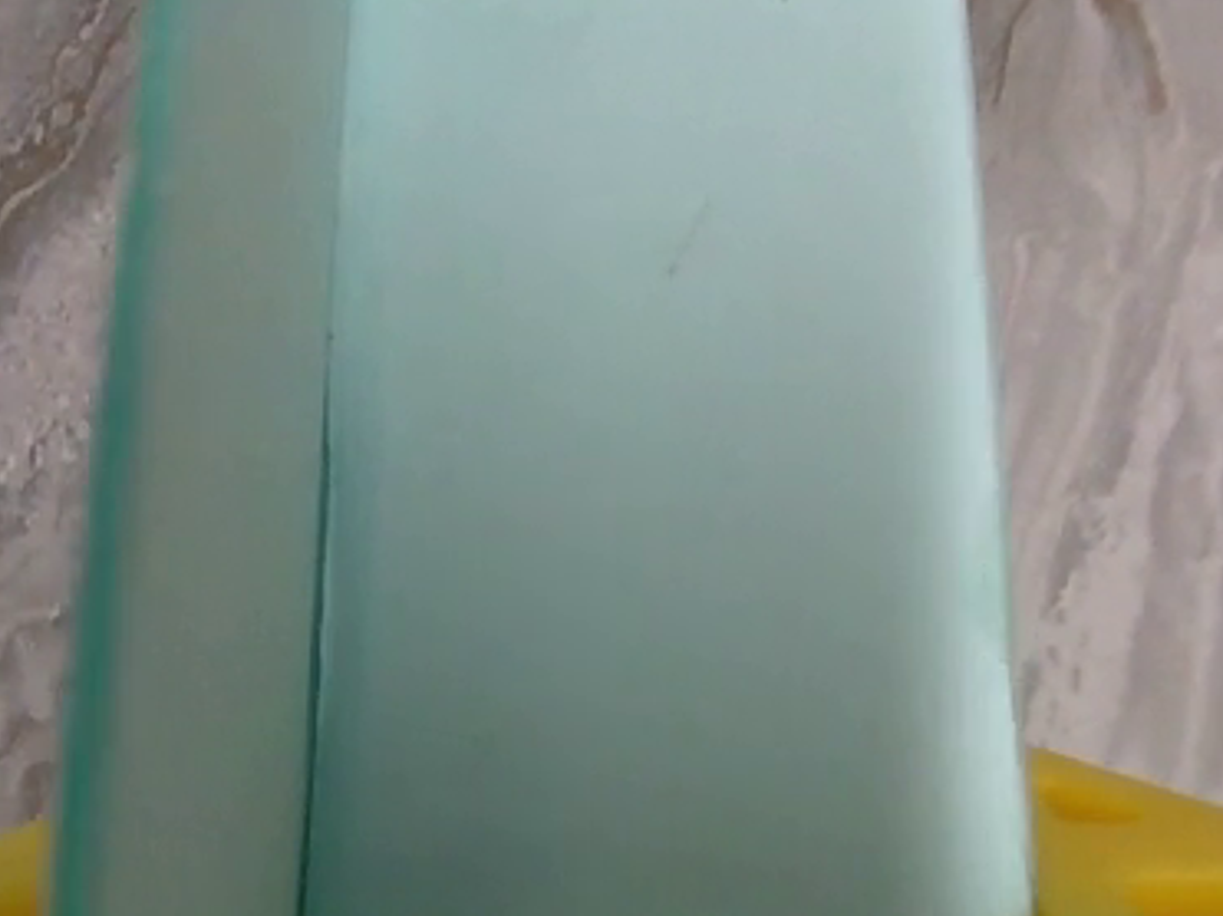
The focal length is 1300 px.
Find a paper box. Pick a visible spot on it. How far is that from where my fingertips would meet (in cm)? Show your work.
Where the fingertips would meet: pixel (650, 814), depth ~ 9.3 cm
Paper box: pixel (651, 294), depth ~ 6.5 cm
Forward = object depth - fingertip depth = 6.5 - 9.3 = -2.8 cm
Right of the fingertips ~ 0.0 cm
Down from the fingertips ~ -3.7 cm
Distance = sqrt(forward**2 + right**2 + down**2) = sqrt((-2.8)**2 + 0.0**2 + (-3.7)**2) = 4.6 cm
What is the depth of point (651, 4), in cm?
7.0
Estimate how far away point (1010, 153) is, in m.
0.187
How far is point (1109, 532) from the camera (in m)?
0.174
